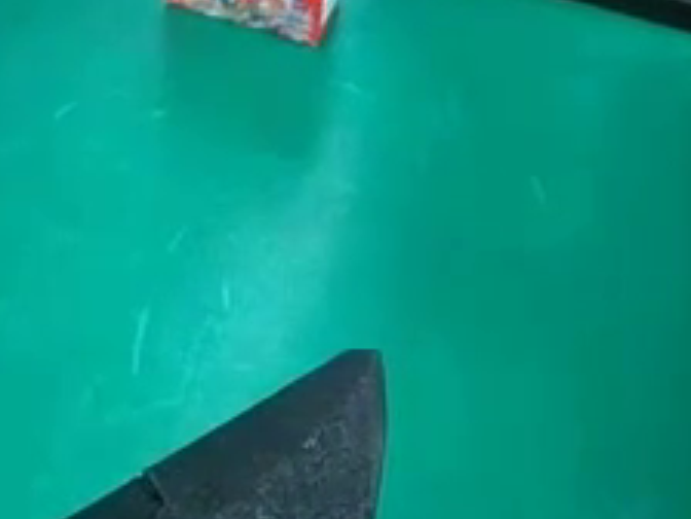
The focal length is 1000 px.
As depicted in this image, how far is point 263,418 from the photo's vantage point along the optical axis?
0.090m

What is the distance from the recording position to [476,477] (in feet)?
1.100

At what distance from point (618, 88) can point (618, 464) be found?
21.9 centimetres

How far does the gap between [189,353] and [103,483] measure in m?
0.053

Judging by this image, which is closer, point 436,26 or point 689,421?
point 689,421

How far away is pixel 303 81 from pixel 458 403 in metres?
0.177

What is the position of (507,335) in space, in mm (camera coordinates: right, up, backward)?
(62, -29, -377)

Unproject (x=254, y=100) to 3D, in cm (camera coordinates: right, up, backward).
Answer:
(-3.6, 6.9, -44.9)

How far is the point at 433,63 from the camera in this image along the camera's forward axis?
482 mm

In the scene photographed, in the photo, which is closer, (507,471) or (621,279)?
(507,471)

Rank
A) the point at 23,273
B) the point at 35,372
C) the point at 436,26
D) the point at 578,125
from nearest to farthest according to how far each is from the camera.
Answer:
the point at 35,372
the point at 23,273
the point at 578,125
the point at 436,26

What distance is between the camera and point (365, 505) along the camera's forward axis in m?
0.100

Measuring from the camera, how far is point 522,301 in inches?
15.29

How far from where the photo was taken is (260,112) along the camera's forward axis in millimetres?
445

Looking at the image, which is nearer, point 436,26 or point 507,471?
point 507,471

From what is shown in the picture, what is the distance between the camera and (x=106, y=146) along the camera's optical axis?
420mm

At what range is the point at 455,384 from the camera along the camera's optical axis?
360 millimetres

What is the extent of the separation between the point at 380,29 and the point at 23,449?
262 millimetres

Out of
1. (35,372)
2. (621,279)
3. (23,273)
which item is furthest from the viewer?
(621,279)

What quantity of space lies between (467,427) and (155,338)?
11.0cm

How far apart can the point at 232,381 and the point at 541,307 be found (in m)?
0.119

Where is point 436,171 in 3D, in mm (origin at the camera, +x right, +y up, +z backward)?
(40, 38, -432)

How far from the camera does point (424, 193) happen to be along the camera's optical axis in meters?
0.422
